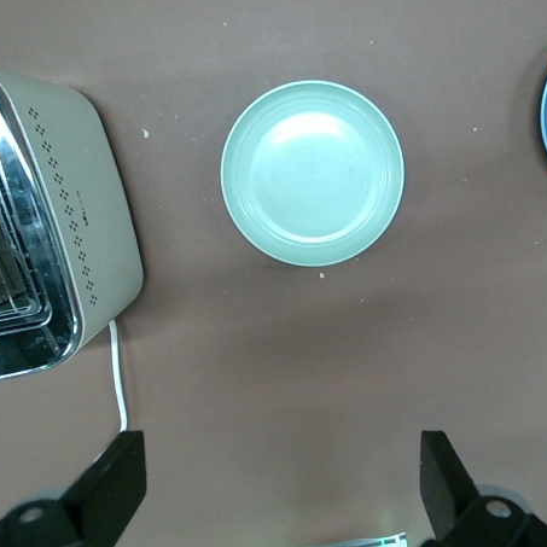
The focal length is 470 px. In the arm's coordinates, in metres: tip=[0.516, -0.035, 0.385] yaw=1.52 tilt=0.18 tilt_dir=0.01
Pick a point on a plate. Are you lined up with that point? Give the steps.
Plate: pixel (312, 156)
Spot straight below the gripper: (301, 228)
Offset right in the picture: about 0.014 m
Offset up in the picture: about 0.081 m
Picture right, in the arm's axes = (cos(yaw), sin(yaw)) = (cos(1.52), sin(1.52)) = (0.051, 0.999)
Picture up, in the arm's axes = (-sin(yaw), cos(yaw)) = (-0.999, 0.051)
Move = offset right * picture right + offset up * picture up = 0.014 * (0.051, 0.999) + 0.081 * (-0.999, 0.051) = (-0.080, 0.018) m
Target = tip + move = (0.516, -0.035) + (-0.080, 0.018) = (0.436, -0.017) m
Distance to move = sqrt((-0.080)^2 + 0.018^2) = 0.082 m
Lined up (within 0.02 m)? 0.082 >= 0.02, so no
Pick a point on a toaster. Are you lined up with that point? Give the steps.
Toaster: pixel (24, 191)
Spot straight below the gripper: (301, 228)
Offset right in the picture: about -0.203 m
Offset up in the picture: about 0.068 m
Picture right, in the arm's axes = (cos(yaw), sin(yaw)) = (cos(1.52), sin(1.52)) = (0.051, 0.999)
Picture up, in the arm's axes = (-sin(yaw), cos(yaw)) = (-0.999, 0.051)
Move = offset right * picture right + offset up * picture up = -0.203 * (0.051, 0.999) + 0.068 * (-0.999, 0.051) = (-0.078, -0.199) m
Target = tip + move = (0.516, -0.035) + (-0.078, -0.199) = (0.438, -0.234) m
Distance to move = sqrt((-0.078)^2 + (-0.199)^2) = 0.214 m
Lined up (within 0.02 m)? 0.214 >= 0.02, so no
